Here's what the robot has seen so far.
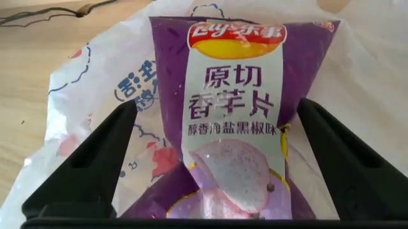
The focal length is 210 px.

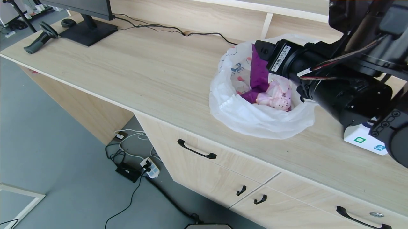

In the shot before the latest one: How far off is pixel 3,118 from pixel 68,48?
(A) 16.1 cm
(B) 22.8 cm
A
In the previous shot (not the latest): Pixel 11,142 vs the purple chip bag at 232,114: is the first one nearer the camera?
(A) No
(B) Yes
A
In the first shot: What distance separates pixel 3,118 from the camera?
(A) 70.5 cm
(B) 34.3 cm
B
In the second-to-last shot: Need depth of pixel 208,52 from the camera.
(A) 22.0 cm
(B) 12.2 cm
B
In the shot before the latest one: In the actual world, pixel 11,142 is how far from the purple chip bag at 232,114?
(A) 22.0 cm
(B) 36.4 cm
B
